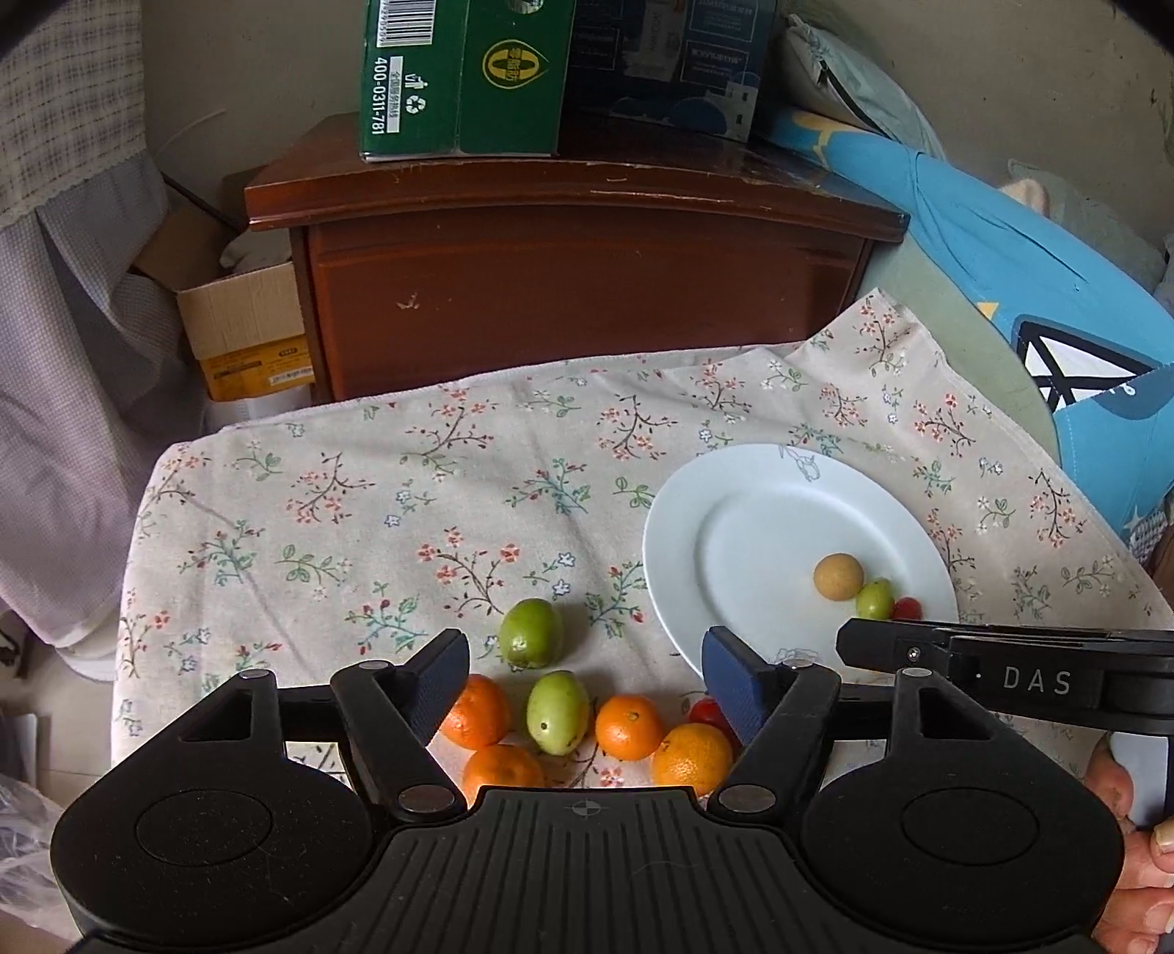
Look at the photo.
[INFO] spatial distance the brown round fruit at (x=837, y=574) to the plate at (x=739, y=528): 6.7 cm
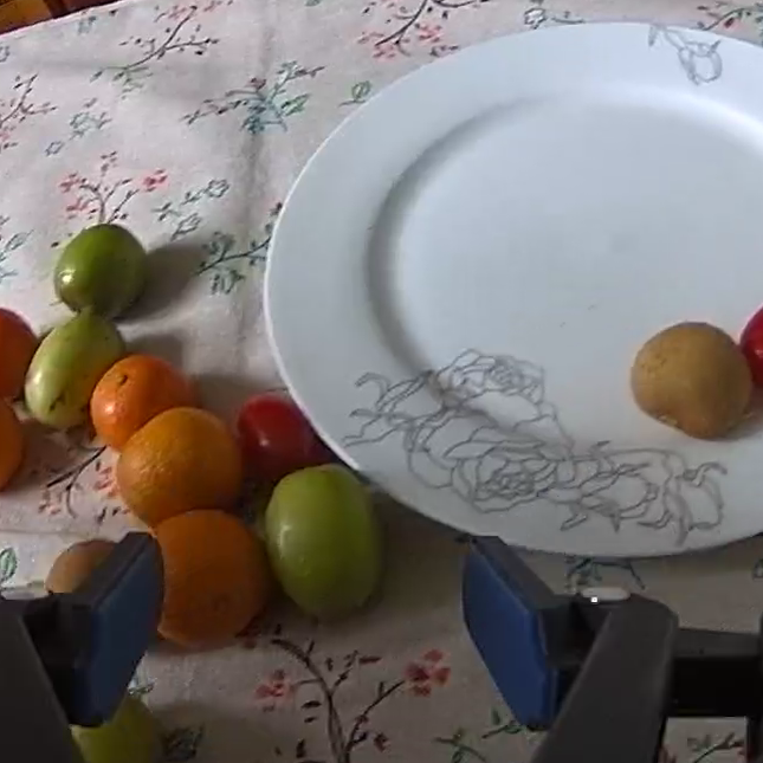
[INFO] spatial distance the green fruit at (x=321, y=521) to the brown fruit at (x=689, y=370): 9.2 cm
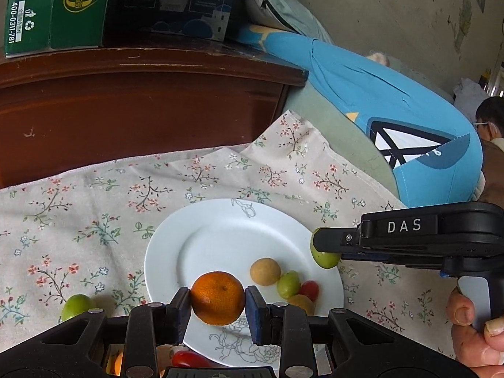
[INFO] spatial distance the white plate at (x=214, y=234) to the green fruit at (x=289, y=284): 9.9 cm
